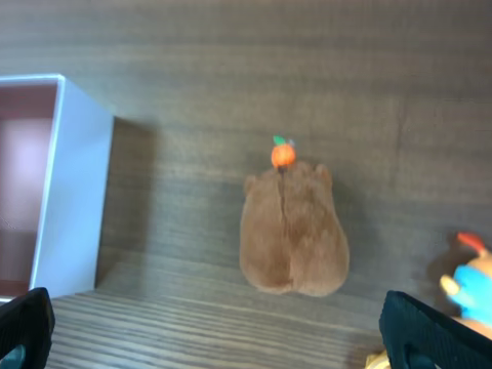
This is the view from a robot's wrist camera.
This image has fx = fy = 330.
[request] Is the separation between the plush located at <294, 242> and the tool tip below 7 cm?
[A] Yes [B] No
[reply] B
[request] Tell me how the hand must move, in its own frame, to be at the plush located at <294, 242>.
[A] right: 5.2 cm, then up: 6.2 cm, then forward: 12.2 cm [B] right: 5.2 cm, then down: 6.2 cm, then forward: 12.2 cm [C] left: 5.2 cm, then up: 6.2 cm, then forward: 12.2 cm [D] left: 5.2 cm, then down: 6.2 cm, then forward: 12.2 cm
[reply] B
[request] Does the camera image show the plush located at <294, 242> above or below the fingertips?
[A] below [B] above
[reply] B
